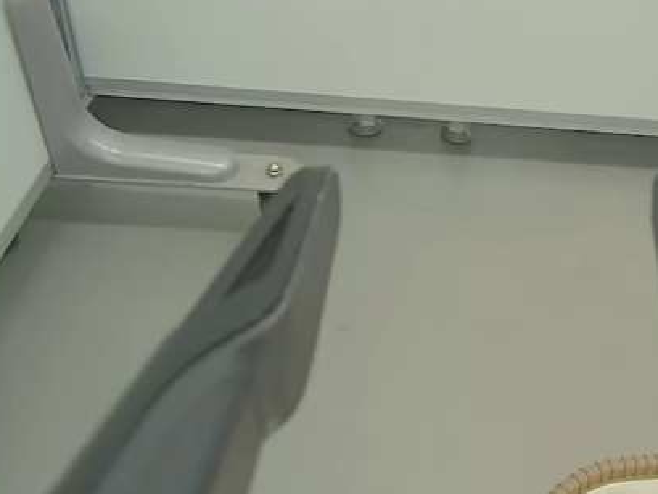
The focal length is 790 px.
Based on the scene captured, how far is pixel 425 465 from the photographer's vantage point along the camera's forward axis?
61.9cm

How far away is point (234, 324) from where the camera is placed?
0.094 meters

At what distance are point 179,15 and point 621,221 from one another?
0.509m

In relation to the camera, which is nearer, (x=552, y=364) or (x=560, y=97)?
(x=552, y=364)

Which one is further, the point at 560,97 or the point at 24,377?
the point at 560,97

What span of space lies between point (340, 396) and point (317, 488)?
85 mm

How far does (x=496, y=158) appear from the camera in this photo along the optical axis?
904mm

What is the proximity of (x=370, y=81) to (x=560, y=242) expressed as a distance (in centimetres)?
26.3

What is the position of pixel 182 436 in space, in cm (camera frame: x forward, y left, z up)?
(8.1, 1.4, -1.9)

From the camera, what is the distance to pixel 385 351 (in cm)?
70.4

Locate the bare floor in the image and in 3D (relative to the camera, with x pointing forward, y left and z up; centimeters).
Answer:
(472, 354), at (69.6, -13.0, -9.7)

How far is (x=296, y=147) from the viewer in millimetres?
911

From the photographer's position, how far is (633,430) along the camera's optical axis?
629 millimetres

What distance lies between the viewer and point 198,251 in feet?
2.627

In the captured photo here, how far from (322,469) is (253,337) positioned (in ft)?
1.820

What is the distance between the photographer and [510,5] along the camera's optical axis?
0.745 meters

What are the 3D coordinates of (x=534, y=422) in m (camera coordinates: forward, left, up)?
(0.643, -0.173, -0.148)
